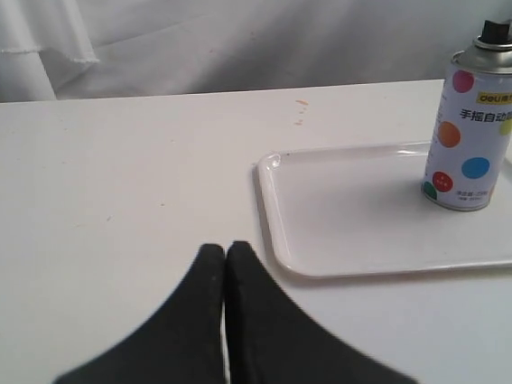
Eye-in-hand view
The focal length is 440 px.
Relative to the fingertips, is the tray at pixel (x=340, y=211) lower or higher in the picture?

Higher

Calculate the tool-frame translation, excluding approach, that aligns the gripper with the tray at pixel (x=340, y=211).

0.114 m to the right, 0.113 m down

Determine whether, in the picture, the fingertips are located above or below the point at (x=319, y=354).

Above

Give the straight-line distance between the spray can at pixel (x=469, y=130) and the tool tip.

Approximately 0.341 m

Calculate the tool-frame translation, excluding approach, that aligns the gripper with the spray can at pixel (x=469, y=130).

0.209 m to the right, 0.028 m down

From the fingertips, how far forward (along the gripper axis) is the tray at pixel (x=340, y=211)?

Approximately 0.287 m

